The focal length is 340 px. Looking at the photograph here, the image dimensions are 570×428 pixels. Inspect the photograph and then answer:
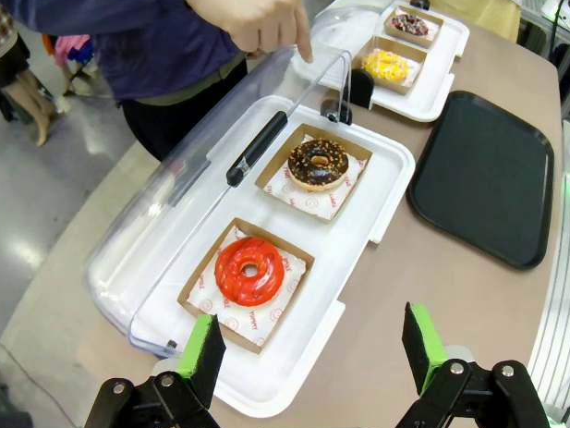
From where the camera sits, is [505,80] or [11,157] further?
[11,157]

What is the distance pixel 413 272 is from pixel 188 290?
31.2 centimetres

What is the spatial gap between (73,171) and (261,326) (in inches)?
75.93

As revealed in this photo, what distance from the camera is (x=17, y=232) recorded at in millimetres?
1625

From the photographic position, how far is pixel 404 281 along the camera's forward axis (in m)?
0.437

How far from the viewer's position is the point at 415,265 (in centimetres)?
44.6

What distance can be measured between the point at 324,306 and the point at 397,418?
17.8 cm

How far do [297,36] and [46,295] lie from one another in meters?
1.790

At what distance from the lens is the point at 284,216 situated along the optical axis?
49.6 centimetres

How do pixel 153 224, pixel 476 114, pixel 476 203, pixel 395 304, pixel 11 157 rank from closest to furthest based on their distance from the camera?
1. pixel 153 224
2. pixel 395 304
3. pixel 476 203
4. pixel 476 114
5. pixel 11 157

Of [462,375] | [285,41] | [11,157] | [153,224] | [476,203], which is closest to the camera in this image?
[462,375]

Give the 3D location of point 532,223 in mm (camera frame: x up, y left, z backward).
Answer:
(-15, -422, -461)

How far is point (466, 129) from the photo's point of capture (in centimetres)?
56.0

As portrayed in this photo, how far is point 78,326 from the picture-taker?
1.338 metres

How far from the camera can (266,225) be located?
1.618 feet

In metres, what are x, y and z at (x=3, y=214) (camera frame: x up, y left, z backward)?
(-0.001, 1.924, -1.703)

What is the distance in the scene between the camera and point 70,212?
164.9cm

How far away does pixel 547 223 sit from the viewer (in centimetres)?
45.4

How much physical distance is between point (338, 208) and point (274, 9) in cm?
29.8

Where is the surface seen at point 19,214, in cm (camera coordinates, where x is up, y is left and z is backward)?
(0.4, 172.3, -169.0)

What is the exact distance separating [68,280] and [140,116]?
4.077 feet

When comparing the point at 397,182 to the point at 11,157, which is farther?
the point at 11,157

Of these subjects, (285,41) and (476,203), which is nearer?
(285,41)
